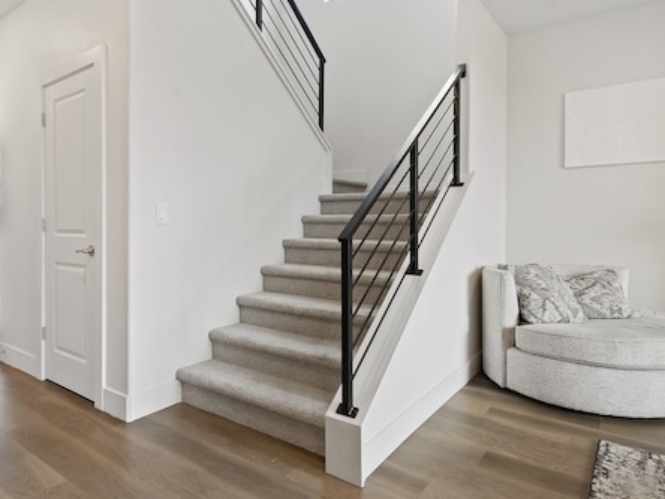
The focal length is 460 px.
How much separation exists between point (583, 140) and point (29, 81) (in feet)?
13.8

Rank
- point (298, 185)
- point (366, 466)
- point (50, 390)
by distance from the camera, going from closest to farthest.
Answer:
point (366, 466) < point (50, 390) < point (298, 185)

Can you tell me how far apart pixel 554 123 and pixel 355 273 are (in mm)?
2160

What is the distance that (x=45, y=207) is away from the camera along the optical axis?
9.94ft

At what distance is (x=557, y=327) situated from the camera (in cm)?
299

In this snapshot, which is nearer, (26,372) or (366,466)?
(366,466)

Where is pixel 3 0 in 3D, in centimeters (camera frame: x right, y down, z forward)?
(-237, -179, 308)

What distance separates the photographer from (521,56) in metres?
3.95

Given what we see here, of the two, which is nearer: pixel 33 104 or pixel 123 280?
pixel 123 280

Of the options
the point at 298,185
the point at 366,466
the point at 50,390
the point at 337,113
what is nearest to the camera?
the point at 366,466

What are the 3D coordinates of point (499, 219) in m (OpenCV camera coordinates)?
(1.38, -0.26, 3.93)

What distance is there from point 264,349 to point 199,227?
863mm

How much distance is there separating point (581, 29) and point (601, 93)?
548 millimetres

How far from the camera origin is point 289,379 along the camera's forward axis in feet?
8.66

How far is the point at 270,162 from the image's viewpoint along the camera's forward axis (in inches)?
136

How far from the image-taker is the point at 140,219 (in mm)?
2497

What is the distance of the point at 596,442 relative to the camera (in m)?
2.47

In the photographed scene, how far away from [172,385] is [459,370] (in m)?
1.82

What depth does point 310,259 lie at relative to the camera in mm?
3506

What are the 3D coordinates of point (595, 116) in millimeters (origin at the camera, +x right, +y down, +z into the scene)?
(2033, -1043, 3677)

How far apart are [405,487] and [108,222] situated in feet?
6.67

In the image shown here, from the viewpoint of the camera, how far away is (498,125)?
3.80m
